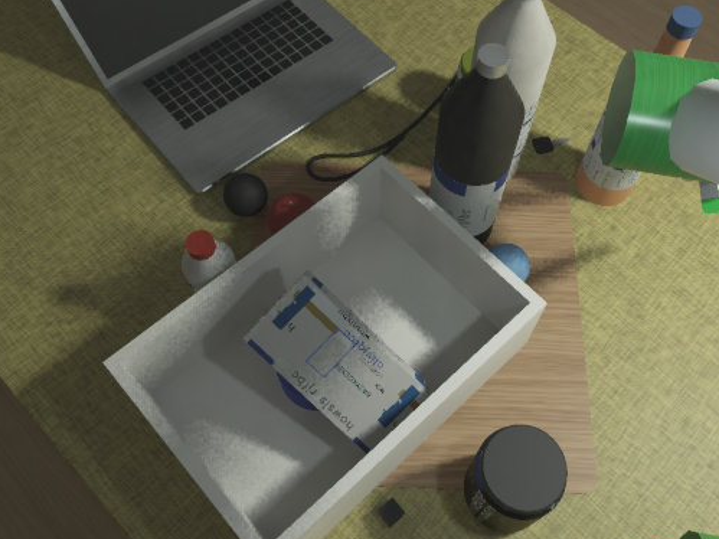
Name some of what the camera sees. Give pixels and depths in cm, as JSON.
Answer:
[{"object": "jar", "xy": [515, 479], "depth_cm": 66.7}, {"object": "box", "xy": [337, 362], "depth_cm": 73.8}, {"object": "laptop", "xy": [201, 28], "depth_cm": 107.3}]

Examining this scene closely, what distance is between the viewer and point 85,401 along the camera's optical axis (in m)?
0.840

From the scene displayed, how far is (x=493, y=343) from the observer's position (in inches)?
28.82

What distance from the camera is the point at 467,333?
0.862 metres

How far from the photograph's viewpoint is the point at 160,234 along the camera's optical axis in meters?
0.938

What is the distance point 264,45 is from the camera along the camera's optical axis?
106.6 centimetres

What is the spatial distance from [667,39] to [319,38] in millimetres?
534

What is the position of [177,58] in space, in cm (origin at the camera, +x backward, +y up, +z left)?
(-105.8, 31.1, 26.7)

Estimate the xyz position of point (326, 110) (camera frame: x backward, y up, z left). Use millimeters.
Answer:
(-1010, 226, 47)

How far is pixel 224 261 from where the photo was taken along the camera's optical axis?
78.7cm

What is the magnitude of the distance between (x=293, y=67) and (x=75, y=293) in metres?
0.438

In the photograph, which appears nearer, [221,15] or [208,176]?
[208,176]

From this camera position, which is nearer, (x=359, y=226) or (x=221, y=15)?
(x=359, y=226)

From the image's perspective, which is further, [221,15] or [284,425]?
[221,15]

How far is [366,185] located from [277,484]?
35.1 centimetres

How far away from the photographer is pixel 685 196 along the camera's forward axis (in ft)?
3.116

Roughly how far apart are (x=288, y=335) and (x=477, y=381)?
215 millimetres

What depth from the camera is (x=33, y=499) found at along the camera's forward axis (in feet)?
4.767
